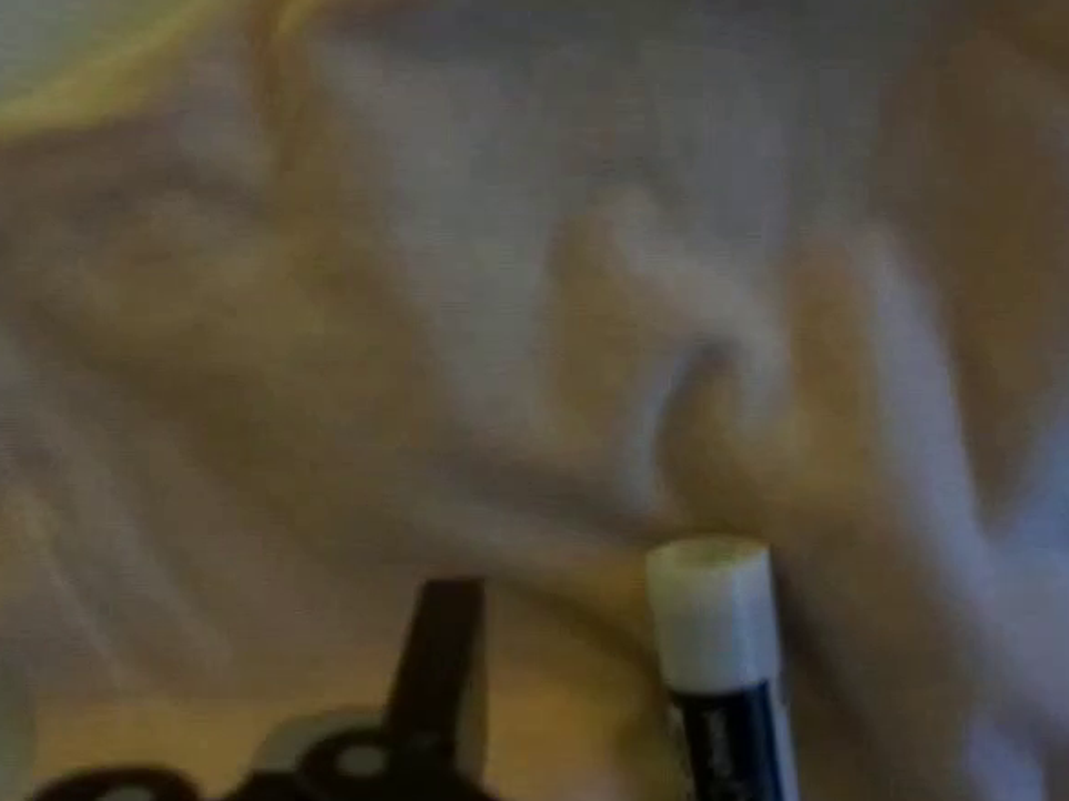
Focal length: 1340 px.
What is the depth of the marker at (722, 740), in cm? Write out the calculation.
Real size ≈ 1.8 cm
Edges: (682, 746), (790, 732)
Size in pixels = sqrt((790 - 682)^2 + (746 - 732)^2) = 109 px
Distance from the camera = focal length * real size / size in pixels = 1340 * 1.8 / 109 = 22.1 cm
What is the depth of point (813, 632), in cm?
21.2
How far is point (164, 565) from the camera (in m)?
0.235
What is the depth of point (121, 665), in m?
0.244
